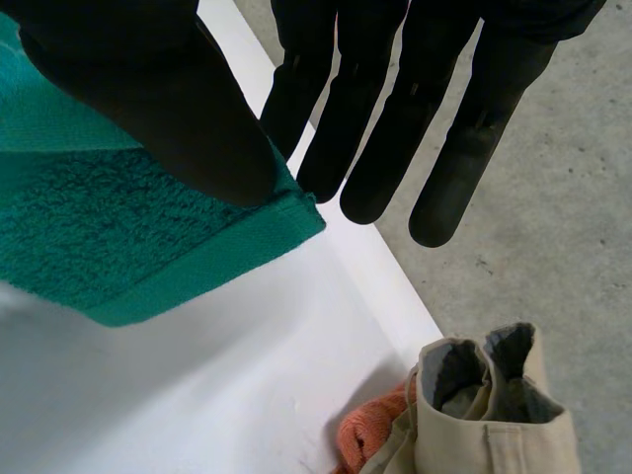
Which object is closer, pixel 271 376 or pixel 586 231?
pixel 271 376

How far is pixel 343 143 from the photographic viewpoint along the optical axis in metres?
0.14

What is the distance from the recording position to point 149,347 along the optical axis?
0.723ft

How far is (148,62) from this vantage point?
0.201 ft

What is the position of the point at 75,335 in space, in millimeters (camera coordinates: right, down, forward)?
(-119, 51, 194)

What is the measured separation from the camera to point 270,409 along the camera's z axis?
10.32 inches

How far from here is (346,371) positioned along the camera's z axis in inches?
13.77

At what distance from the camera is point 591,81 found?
0.47 metres

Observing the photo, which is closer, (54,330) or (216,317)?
(54,330)

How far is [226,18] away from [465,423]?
619 millimetres

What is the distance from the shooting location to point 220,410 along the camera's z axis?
0.767 ft

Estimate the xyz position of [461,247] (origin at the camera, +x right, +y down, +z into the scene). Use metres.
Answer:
(0.218, 0.020, 0.568)

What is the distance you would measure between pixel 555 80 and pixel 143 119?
55.9cm

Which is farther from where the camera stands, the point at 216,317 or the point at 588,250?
the point at 588,250

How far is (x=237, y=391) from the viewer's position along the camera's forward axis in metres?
0.25

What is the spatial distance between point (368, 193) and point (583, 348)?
1.787ft

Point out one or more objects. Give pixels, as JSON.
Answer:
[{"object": "beige garment", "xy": [484, 414]}]

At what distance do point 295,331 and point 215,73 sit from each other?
0.920ft
